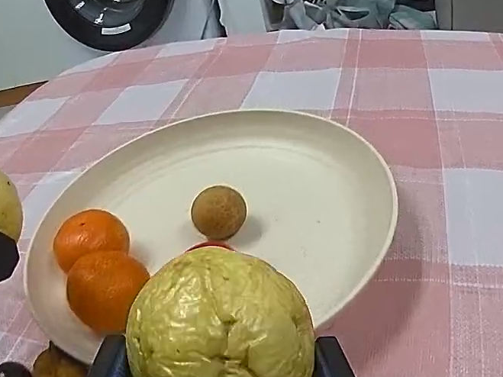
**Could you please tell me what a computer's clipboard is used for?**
It temporarily holds copied or cut content so that it can be pasted elsewhere.

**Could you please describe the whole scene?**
A pale plate sits on a pink and white checked tablecloth, with several round, fruit-like items on and around it. A large, wrinkled yellow-green item is in front, between the dark fingers of a gripper. Some grey fabric and a dark round object can be seen in the background.

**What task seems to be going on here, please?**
Picking or placing fruit

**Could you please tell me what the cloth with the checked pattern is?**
It is a tablecloth.

**At what distance from the camera does the small brown fruit at [219, 211] appear?**
0.246m

